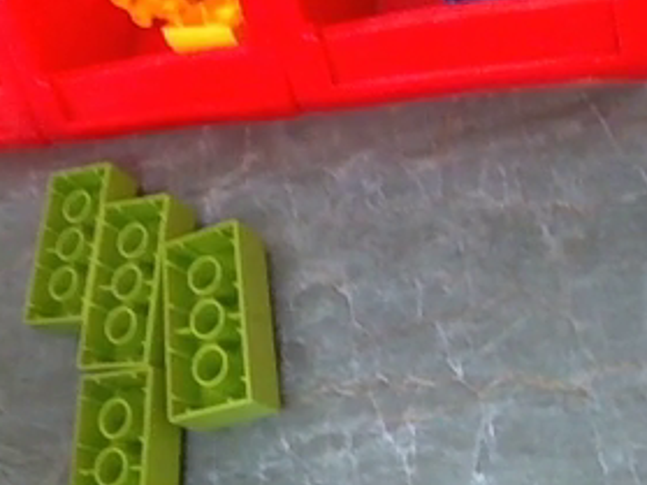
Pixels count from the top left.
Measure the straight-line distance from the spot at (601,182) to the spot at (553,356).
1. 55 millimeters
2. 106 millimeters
1
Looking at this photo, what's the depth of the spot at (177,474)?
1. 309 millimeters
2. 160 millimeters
1
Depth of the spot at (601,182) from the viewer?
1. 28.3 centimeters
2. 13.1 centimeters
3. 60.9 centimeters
1
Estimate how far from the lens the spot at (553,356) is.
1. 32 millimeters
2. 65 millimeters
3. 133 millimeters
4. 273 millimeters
4
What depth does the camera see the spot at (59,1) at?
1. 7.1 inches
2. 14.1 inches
2
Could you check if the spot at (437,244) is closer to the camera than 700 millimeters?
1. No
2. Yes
2
